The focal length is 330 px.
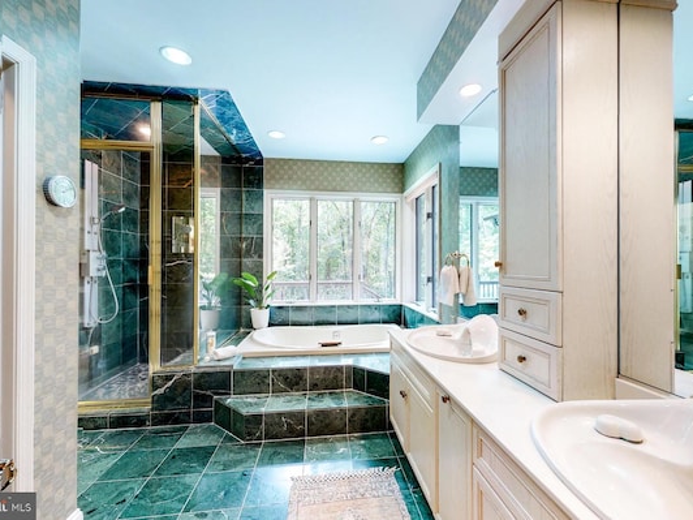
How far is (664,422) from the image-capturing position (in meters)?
0.82

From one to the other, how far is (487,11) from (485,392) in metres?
1.54

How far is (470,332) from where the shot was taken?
1820 mm

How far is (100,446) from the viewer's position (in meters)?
2.40

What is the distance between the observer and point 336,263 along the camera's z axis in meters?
4.23

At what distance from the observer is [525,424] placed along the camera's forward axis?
3.04 ft

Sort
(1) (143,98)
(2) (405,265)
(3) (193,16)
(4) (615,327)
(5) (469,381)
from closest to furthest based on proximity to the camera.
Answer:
(4) (615,327), (5) (469,381), (3) (193,16), (1) (143,98), (2) (405,265)

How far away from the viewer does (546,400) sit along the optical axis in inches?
42.1

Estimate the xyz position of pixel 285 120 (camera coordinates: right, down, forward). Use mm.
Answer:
(-539, -1276, 3031)

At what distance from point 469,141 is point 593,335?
1653mm

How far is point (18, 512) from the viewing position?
1.99ft

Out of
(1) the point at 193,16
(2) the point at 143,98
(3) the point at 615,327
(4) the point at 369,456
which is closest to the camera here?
(3) the point at 615,327

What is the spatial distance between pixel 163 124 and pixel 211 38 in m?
1.08

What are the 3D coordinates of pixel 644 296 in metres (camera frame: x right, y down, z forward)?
(0.99, 0.12, 1.01)

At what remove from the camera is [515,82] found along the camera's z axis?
1279 mm

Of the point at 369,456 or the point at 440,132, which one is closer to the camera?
the point at 369,456

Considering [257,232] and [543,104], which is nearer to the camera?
[543,104]

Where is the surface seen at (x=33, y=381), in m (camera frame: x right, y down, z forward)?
(-1.22, 0.47, 1.37)

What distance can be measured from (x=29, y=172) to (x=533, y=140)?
193 centimetres

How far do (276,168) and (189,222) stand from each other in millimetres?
1597

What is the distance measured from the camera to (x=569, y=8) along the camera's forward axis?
3.41 feet

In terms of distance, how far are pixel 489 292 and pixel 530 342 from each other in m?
1.01

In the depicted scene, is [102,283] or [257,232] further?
[257,232]
